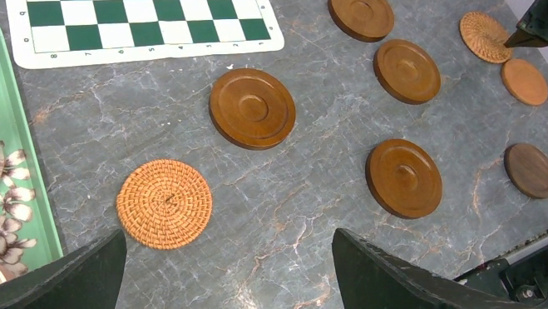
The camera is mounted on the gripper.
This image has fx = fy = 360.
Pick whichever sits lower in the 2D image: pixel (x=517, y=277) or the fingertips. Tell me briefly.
Pixel (x=517, y=277) is lower in the 2D image.
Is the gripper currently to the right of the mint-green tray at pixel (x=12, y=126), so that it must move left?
Yes.
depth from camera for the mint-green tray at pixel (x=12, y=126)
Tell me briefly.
In camera coordinates, the mint-green tray at pixel (x=12, y=126) has a depth of 37 centimeters.
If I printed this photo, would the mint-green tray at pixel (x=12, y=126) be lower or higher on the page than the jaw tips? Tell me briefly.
The mint-green tray at pixel (x=12, y=126) is higher in the photo.
